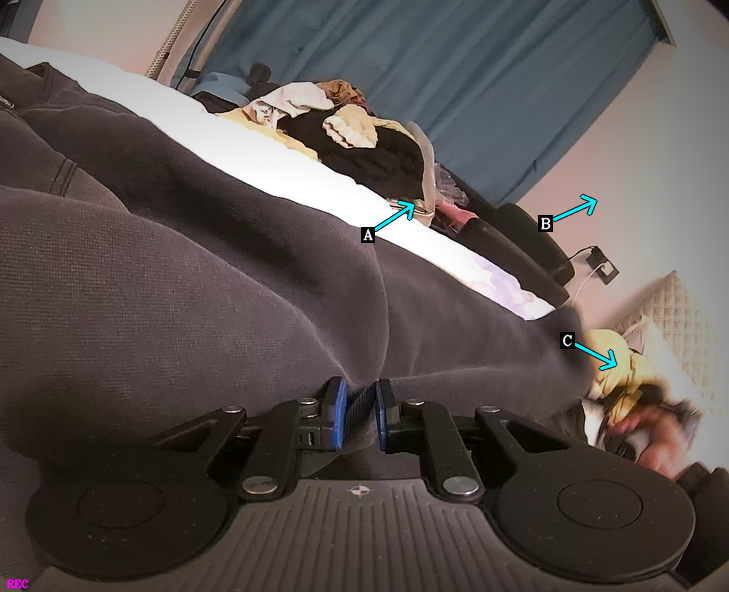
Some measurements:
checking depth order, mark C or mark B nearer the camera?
mark C
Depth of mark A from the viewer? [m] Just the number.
1.12
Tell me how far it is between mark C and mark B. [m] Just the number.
1.04
